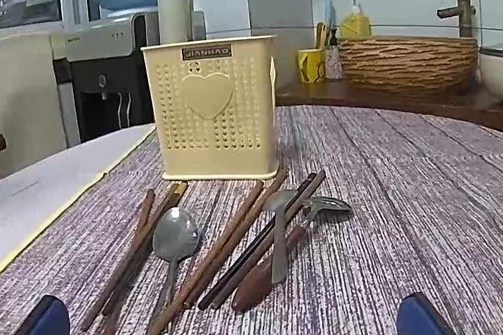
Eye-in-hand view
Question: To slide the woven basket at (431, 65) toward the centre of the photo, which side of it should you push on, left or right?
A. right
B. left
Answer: A

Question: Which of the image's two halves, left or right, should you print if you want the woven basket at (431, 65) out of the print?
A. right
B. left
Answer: B

